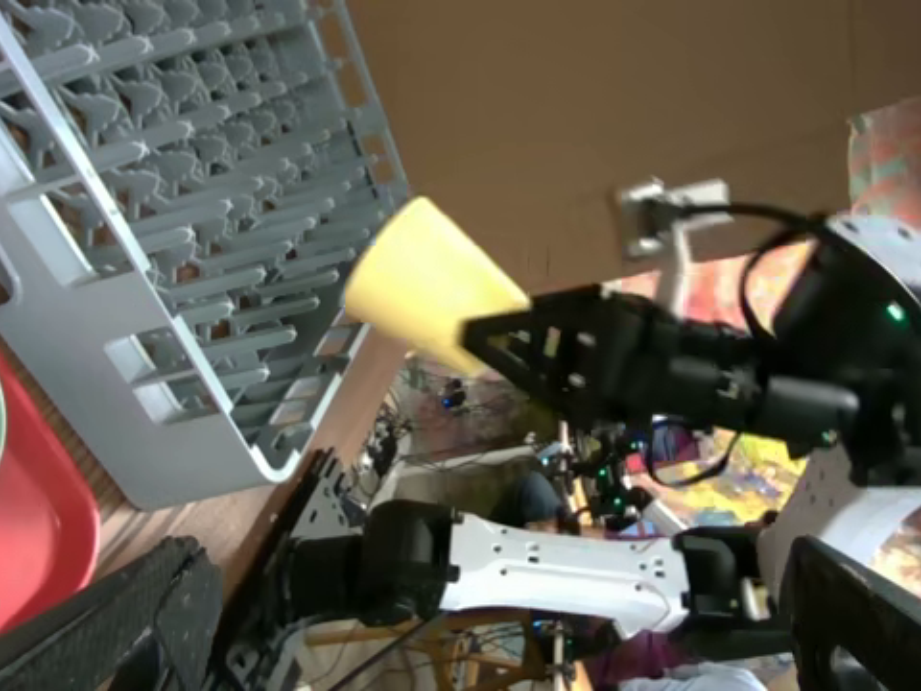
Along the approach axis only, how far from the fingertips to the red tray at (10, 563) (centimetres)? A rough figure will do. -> 17 centimetres
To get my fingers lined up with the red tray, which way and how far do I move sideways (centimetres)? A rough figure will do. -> 26 centimetres left
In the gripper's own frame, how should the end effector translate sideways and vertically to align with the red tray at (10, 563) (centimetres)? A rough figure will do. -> 26 centimetres left, then 17 centimetres down
